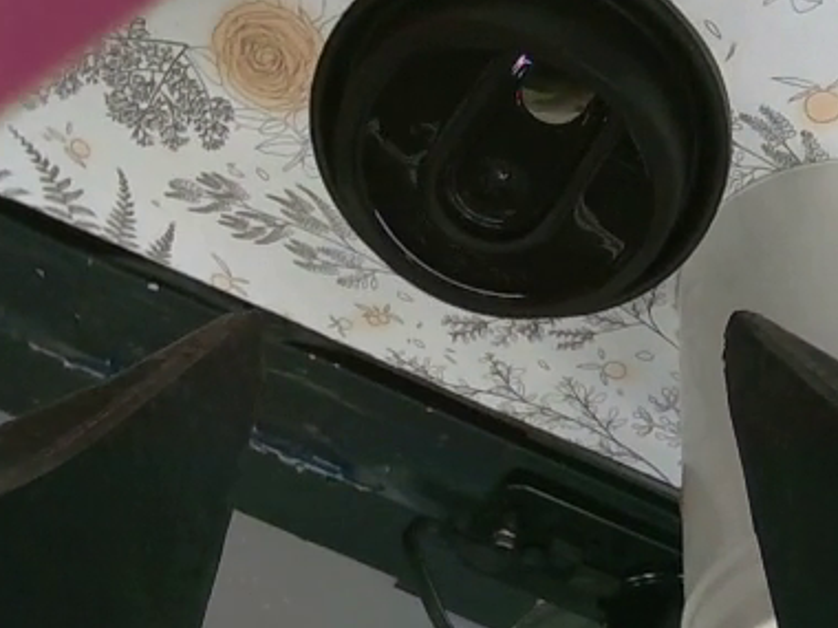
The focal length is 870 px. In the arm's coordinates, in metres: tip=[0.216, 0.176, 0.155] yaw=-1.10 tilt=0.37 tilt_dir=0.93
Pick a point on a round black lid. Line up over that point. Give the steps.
Round black lid: at (521, 109)
Going straight down, the gripper lands at: (523, 223)
Error right in the picture: about -0.002 m
Error up in the picture: about 0.026 m
Picture right, in the arm's axes = (cos(yaw), sin(yaw)) = (cos(-1.10), sin(-1.10)) = (0.454, -0.891)
Picture up, in the arm's axes = (-sin(yaw), cos(yaw)) = (0.891, 0.454)
Move = error right * picture right + error up * picture up = -0.002 * (0.454, -0.891) + 0.026 * (0.891, 0.454) = (0.022, 0.014) m
New position = tip + move = (0.216, 0.176) + (0.022, 0.014) = (0.238, 0.190) m
Distance to move = sqrt(0.022^2 + 0.014^2) = 0.026 m
Already lined up (within 0.02 m)? 0.026 >= 0.02, so no
